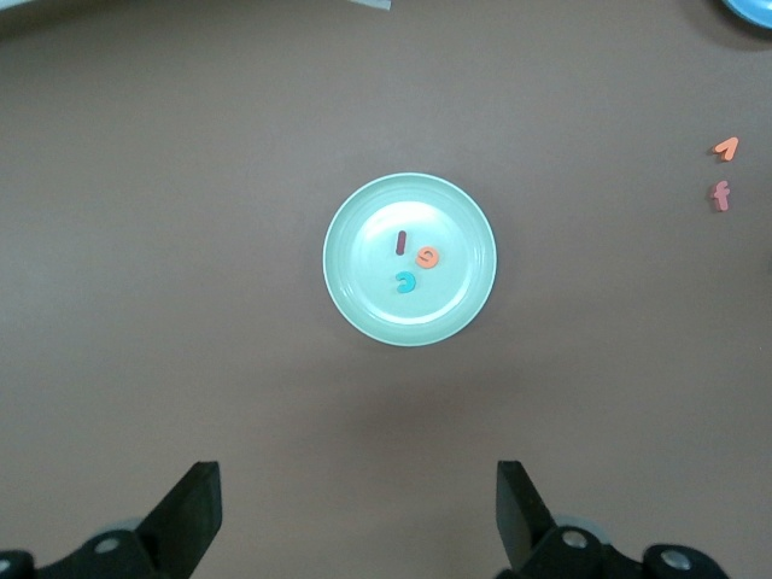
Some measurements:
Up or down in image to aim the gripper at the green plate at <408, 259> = Up.
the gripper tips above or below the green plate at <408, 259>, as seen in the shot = Below.
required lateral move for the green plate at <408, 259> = Right.
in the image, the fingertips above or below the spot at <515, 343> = Below.
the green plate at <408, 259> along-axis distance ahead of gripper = 39.3 centimeters.
